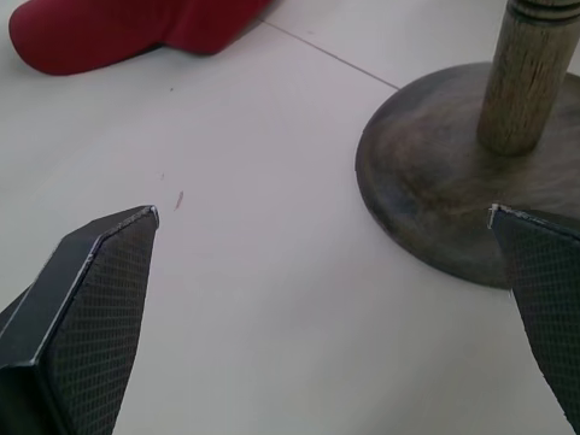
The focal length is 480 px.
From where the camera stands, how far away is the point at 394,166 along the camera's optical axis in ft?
0.859

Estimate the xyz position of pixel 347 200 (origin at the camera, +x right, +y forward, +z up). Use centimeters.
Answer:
(3.1, 26.2, 0.9)

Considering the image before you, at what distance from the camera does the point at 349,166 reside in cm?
27.7

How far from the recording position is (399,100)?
11.58 inches

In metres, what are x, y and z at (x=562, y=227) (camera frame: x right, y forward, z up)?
(0.047, 0.085, -0.002)

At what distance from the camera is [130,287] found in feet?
0.278

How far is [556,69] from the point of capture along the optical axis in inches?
8.63

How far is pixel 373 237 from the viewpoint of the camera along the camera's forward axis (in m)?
0.246

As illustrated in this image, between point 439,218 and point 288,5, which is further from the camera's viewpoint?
point 288,5

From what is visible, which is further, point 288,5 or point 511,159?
point 288,5

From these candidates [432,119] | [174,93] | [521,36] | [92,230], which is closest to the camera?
[92,230]

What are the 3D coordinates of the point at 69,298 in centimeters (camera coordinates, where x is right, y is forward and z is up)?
(-2.9, 6.2, -1.1)

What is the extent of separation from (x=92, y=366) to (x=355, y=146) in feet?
0.781

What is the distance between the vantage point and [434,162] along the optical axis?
25.9 cm

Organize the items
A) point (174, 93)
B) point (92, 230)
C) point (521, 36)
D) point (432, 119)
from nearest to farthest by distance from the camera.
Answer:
point (92, 230), point (521, 36), point (432, 119), point (174, 93)

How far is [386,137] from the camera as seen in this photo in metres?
0.276

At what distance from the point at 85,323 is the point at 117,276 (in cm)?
1.3

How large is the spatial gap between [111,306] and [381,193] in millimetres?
199

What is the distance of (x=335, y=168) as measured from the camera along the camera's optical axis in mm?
277

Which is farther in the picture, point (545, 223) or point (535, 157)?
point (535, 157)

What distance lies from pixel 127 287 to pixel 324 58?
307mm

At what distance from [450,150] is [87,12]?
0.321 m

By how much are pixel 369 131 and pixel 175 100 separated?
158 mm
